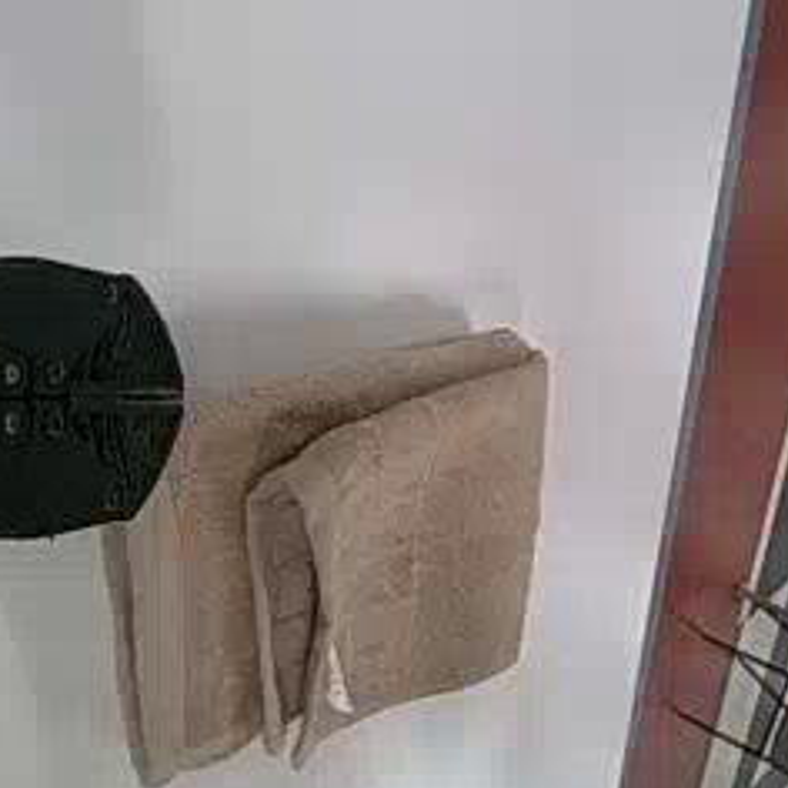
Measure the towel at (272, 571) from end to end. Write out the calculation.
Physical size ~ 19.7 cm
Endpoints: (113, 602), (536, 521)
Apparent size = sqrt((536 - 113)**2 + (602 - 521)**2) = 431 px
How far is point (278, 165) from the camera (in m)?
0.267
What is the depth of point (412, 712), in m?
0.450
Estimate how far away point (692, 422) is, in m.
2.512
